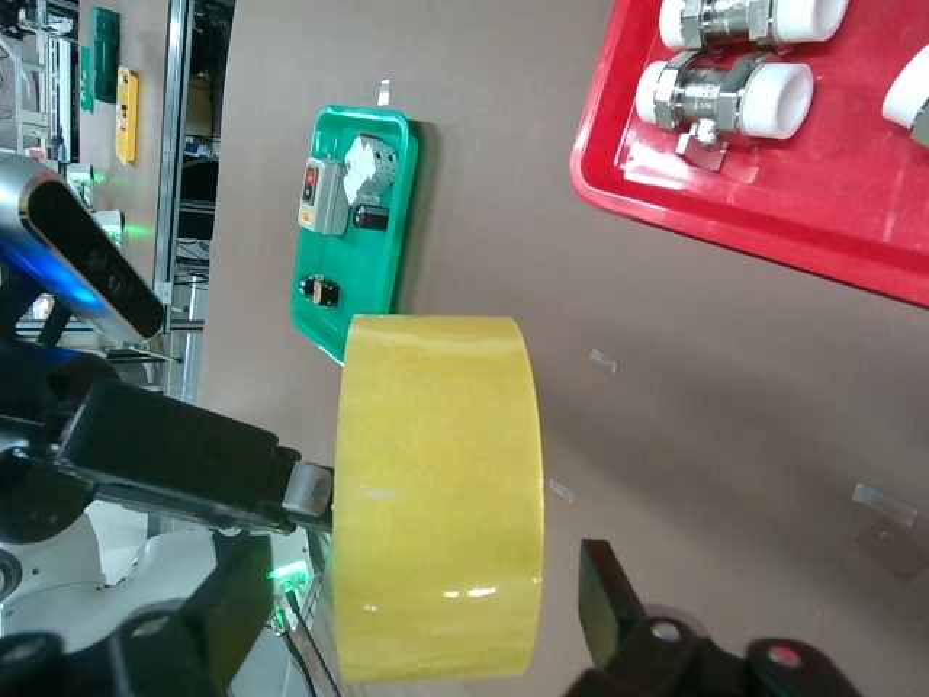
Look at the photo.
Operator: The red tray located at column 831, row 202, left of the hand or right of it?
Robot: The red tray located at column 831, row 202? right.
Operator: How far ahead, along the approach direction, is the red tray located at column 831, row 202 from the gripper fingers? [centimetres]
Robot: Roughly 18.2 centimetres ahead of the tips.
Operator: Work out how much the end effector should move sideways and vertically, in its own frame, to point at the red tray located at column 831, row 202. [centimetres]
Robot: Go 22.9 centimetres to the right and 12.8 centimetres up.
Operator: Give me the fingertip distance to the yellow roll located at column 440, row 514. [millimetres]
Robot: roughly 27 millimetres
